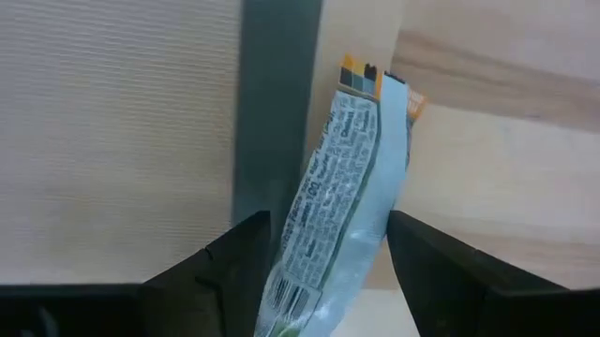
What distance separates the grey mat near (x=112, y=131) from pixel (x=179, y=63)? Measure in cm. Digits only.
3.4
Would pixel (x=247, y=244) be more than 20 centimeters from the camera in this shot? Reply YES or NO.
NO
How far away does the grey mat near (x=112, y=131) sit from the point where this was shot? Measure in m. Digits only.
0.107
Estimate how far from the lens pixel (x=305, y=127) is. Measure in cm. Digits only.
11.4
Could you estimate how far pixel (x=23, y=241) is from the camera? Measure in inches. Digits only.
4.7
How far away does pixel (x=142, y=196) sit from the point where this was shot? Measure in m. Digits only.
0.117
